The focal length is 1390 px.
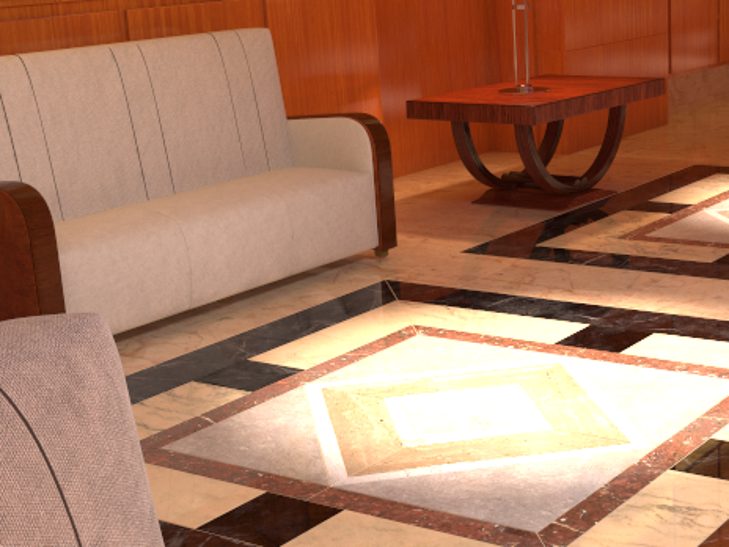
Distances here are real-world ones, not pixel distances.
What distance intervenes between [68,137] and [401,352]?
4.73 ft

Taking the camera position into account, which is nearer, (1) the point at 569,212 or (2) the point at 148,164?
(2) the point at 148,164

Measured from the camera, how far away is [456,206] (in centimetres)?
673

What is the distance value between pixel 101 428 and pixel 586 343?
3300 millimetres

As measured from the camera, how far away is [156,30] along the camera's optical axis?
18.7 ft

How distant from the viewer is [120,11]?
18.3 feet

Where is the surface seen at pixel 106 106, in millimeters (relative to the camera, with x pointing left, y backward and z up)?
(909, -5076, 592)

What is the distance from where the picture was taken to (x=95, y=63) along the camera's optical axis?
5.07 metres

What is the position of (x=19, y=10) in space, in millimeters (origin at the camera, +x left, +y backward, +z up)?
(1234, -5198, 946)

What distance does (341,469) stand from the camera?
3476 mm

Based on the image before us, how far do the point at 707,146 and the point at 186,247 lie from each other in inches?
166

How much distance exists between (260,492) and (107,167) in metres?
2.03

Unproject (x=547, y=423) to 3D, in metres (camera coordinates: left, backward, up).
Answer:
(-0.49, -3.68, -0.40)

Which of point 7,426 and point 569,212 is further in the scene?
point 569,212

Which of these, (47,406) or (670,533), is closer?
(47,406)

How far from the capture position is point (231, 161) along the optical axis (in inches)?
218

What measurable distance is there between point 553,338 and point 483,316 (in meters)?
0.38

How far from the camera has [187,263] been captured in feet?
15.8

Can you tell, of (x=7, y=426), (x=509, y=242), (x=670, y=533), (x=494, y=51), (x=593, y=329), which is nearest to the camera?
(x=7, y=426)

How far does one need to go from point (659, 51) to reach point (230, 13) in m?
3.78

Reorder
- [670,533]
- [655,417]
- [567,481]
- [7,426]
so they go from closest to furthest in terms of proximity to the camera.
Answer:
[7,426] < [670,533] < [567,481] < [655,417]

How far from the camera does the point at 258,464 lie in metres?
3.55

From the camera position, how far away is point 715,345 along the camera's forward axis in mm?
4258
